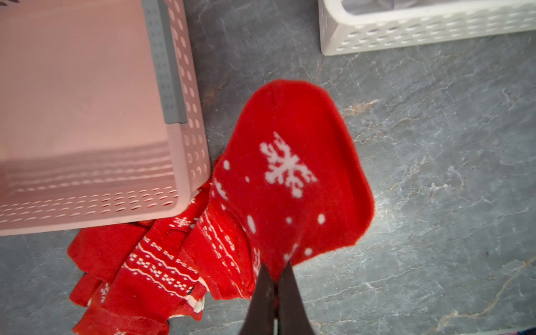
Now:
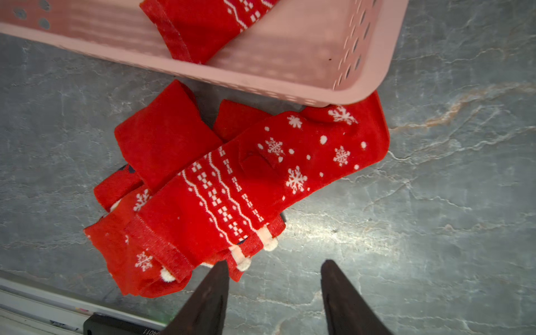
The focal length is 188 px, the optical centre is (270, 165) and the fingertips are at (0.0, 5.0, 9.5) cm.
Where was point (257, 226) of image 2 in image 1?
[196, 277]
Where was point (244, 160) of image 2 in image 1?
[166, 237]
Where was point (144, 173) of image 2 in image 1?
[99, 274]
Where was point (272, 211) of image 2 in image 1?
[203, 262]
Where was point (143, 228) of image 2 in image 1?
[108, 315]
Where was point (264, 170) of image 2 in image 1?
[184, 238]
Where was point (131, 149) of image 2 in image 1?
[82, 261]
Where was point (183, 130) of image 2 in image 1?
[115, 235]
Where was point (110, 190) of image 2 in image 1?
[82, 291]
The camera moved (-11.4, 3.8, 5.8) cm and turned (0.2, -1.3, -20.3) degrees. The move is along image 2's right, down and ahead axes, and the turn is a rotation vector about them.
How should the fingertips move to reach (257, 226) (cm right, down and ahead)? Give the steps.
In image 1: (196, 277)
Lens distortion: small
Without the rotation = (196, 277) rotated by (-0.2, 1.3, 20.3) degrees = (167, 245)
Shift in x = 167 - 257 = -90 px
Pixels from centre = 167 - 270 = -103 px
Depth = (focal length · move right - pixels from centre · move ahead) / shift = (188 · (-11.4) - (-103) · 5.8) / (-90) = (-2143.2 - (-597.4)) / (-90) = -1545.8 / (-90) = 17.2 cm
Right of the camera ≈ -1.2 cm
Down from the camera ≈ 5.2 cm
From the fingertips = (right, down, depth) - fingertips = (-1.2, 5.2, 17.2) - (0.0, 5.0, 9.5) = (-1.2, 0.2, 7.7) cm
Would closing now pinch that exact spot? no
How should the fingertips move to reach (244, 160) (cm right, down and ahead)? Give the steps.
In image 1: (166, 237)
Lens distortion: small
Without the rotation = (166, 237) rotated by (-0.2, 1.3, 20.3) degrees = (153, 197)
Shift in x = 153 - 244 = -91 px
Pixels from centre = 153 - 270 = -117 px
Depth = (focal length · move right - pixels from centre · move ahead) / shift = (188 · (-11.4) - (-117) · 5.8) / (-91) = (-2143.2 - (-678.6)) / (-91) = -1464.6 / (-91) = 16.1 cm
Right of the camera = (x - centre x) · depth / focal length = (244 - 270) · 16.1 / 188 = -2.2 cm
Down from the camera = (y - centre y) · depth / focal length = (160 - 165) · 16.1 / 188 = -0.4 cm
From the fingertips = (right, down, depth) - fingertips = (-2.2, -0.4, 16.1) - (0.0, 5.0, 9.5) = (-2.2, -5.4, 6.6) cm
Would closing now pinch that exact spot? no
